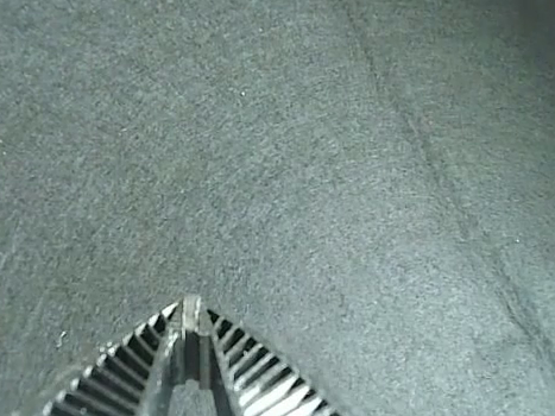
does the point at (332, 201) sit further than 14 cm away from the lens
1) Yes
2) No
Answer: 1
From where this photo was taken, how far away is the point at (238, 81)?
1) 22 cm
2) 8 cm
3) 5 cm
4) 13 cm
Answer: 1
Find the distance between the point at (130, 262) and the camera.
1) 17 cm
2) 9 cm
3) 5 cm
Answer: 1
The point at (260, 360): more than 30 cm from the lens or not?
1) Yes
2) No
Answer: 2
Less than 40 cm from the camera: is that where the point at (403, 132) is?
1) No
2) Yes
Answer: 2
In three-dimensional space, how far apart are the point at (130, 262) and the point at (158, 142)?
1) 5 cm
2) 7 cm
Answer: 1
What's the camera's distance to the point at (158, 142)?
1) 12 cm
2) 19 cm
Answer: 2
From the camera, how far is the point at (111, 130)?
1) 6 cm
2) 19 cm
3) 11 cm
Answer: 2
